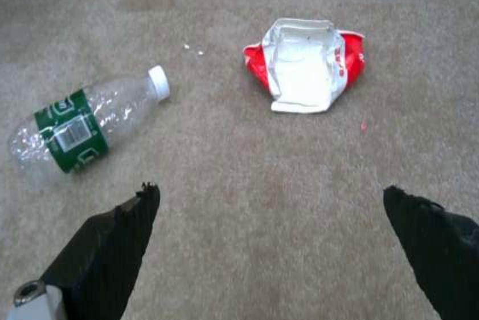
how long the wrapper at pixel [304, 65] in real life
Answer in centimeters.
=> About 14.9 cm.
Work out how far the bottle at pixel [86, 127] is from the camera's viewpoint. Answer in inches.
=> It's about 12.6 in away.
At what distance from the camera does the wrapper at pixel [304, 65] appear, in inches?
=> About 13.7 in.
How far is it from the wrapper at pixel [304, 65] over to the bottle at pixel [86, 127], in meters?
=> It's about 0.266 m.
